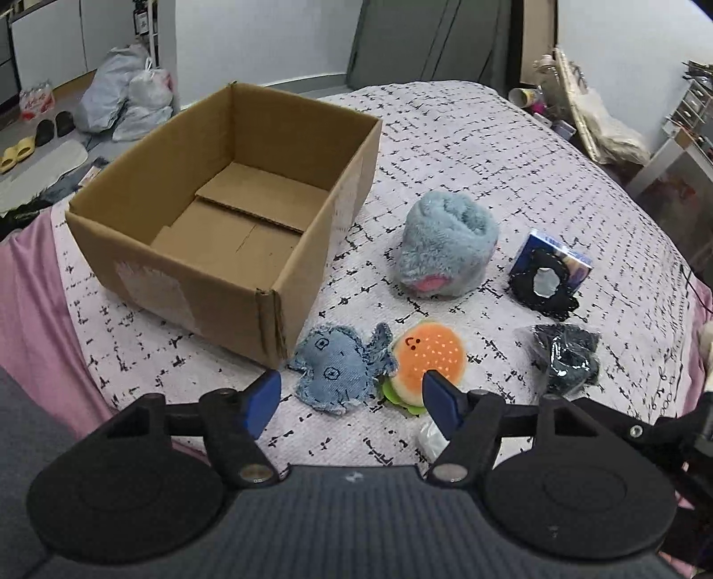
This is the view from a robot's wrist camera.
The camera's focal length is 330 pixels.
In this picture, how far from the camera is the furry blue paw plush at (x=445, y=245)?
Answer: The camera sees the furry blue paw plush at (x=445, y=245) at a depth of 230 mm.
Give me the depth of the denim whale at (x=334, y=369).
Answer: From the lens, the denim whale at (x=334, y=369) is about 201 mm away.
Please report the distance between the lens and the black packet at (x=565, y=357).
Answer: From where the picture was taken, the black packet at (x=565, y=357) is about 208 mm away.
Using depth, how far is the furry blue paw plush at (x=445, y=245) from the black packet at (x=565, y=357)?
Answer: The furry blue paw plush at (x=445, y=245) and the black packet at (x=565, y=357) sit about 125 mm from each other.
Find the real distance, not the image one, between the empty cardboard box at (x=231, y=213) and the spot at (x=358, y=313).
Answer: The distance from the empty cardboard box at (x=231, y=213) to the spot at (x=358, y=313) is 147 mm.
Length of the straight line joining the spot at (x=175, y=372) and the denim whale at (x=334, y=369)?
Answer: The segment joining the spot at (x=175, y=372) and the denim whale at (x=334, y=369) has a length of 107 mm.
